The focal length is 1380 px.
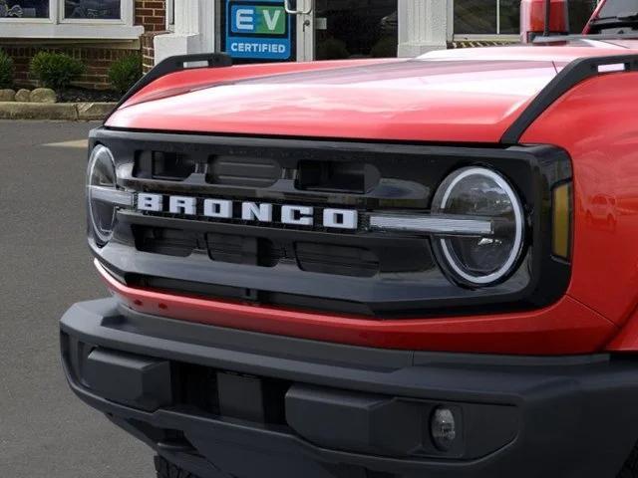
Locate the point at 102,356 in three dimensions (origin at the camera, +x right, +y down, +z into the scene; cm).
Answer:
(-53, 29, 339)

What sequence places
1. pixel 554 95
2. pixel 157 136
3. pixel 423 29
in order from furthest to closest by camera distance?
pixel 423 29
pixel 157 136
pixel 554 95

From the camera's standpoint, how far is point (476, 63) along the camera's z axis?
3.69 meters

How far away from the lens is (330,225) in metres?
3.01

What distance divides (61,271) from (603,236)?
18.0 feet

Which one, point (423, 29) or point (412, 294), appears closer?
point (412, 294)

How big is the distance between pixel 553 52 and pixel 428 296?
1.21 m

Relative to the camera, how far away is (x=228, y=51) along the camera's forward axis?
57.3 ft

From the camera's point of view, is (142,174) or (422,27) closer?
(142,174)

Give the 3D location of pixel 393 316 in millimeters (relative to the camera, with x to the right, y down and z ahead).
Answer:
(160, 166, 2967)

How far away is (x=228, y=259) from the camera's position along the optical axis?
3.26 m

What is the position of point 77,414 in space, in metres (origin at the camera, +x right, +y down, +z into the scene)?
(-0.92, 0.67, 5.23)

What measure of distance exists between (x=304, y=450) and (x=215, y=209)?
61 cm

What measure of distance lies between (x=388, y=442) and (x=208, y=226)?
713 millimetres

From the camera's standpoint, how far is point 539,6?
14.9 ft

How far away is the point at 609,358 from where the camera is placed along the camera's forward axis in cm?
287

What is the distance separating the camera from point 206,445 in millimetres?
3271

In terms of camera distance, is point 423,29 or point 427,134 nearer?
point 427,134

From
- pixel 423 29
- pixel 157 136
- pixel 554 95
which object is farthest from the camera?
pixel 423 29

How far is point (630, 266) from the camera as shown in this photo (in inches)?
112

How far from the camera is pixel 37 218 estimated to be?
9734mm

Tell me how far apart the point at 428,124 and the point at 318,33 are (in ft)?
46.9

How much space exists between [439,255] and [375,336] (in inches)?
8.9
